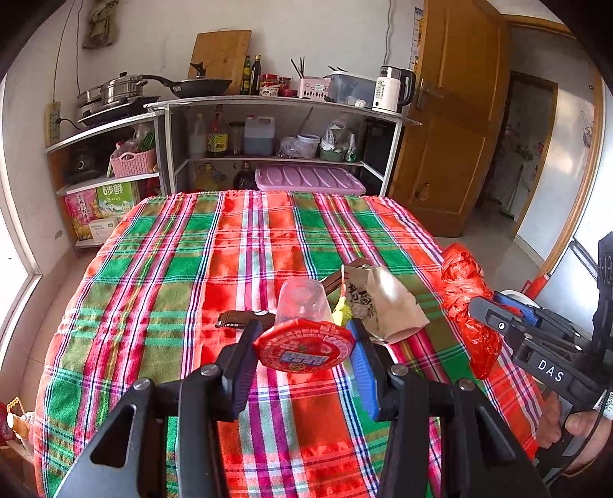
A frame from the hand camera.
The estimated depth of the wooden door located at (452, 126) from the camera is 98.2 cm.
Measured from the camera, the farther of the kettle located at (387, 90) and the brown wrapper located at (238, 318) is the kettle.
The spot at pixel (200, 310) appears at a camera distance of 22.2 cm.
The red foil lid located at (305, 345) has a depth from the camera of 9.6 cm.
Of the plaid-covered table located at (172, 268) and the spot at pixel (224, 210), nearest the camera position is the plaid-covered table located at (172, 268).
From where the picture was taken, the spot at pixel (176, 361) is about 17.8 cm away.
